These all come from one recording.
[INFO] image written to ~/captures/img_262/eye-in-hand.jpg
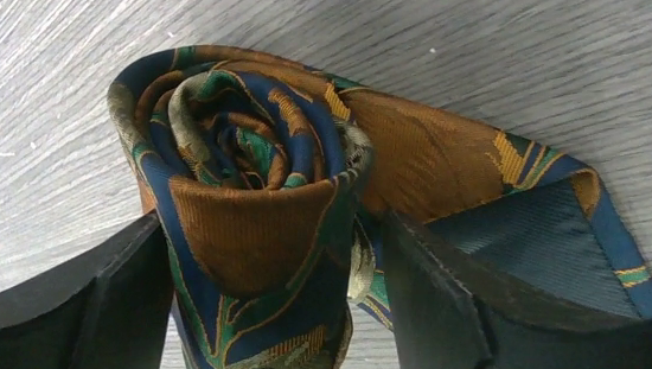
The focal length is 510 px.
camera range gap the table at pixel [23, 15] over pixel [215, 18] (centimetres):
5.1
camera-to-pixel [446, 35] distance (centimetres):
13.3
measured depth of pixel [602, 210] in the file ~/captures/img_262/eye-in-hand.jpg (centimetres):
12.7
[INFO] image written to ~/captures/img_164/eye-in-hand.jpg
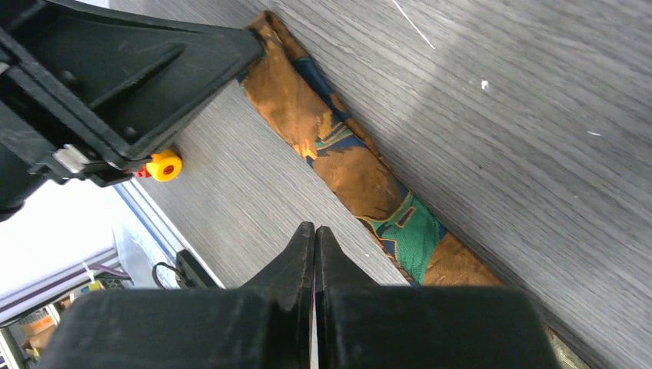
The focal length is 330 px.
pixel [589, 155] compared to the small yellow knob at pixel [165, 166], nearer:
pixel [589, 155]
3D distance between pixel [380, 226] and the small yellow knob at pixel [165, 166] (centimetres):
20.5
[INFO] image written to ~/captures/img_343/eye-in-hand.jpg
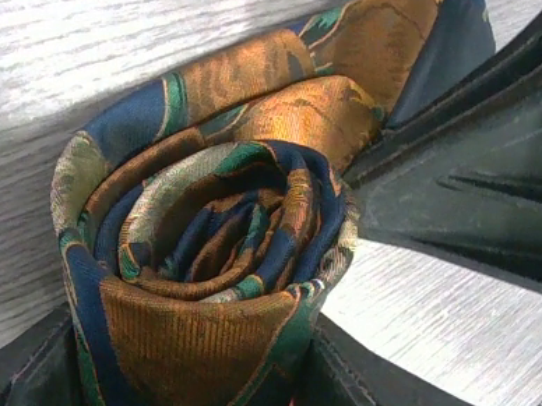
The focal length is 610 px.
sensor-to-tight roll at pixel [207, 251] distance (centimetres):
12.3
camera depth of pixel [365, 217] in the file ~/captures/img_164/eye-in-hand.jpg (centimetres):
16.3
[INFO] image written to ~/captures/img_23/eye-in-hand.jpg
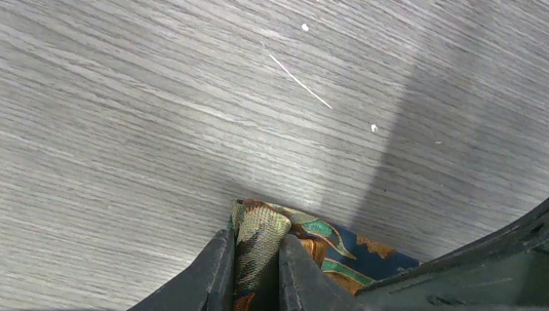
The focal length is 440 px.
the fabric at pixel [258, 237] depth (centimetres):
13.0
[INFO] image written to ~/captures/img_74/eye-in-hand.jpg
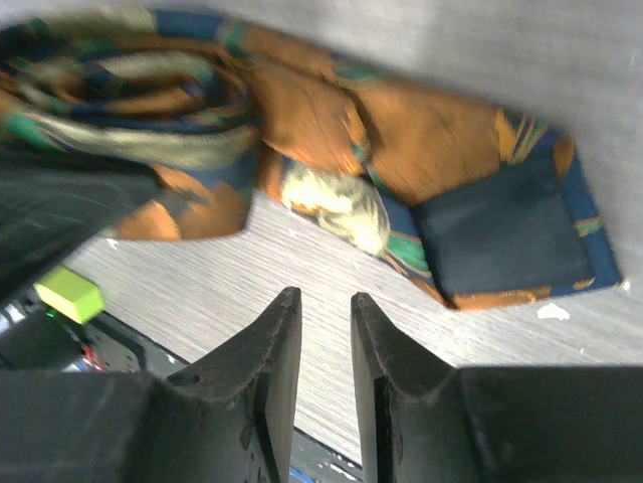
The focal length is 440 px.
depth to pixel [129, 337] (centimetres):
38.3
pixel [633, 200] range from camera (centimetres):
12.7
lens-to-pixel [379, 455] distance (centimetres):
6.5
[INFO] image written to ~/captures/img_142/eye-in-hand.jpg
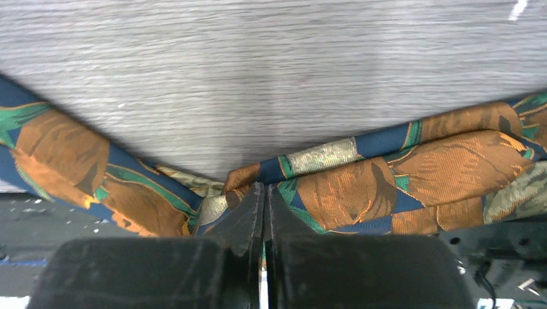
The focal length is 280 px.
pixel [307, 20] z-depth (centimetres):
12.7
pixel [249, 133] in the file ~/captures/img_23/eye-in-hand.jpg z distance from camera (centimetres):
19.6
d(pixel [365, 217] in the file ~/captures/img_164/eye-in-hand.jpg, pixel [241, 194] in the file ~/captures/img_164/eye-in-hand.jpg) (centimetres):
12.0
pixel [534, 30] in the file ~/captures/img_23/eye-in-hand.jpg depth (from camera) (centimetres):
23.0
